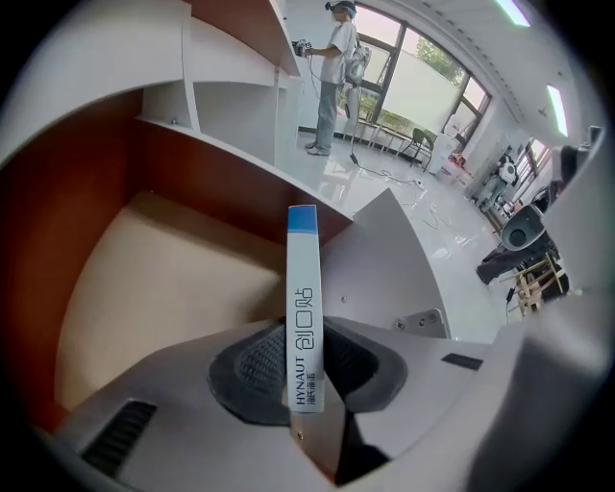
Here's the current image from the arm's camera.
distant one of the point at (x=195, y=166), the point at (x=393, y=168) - the point at (x=393, y=168)
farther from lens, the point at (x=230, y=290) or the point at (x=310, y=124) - the point at (x=310, y=124)
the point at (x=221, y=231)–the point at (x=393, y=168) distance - 2.392m
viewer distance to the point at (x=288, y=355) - 0.086m
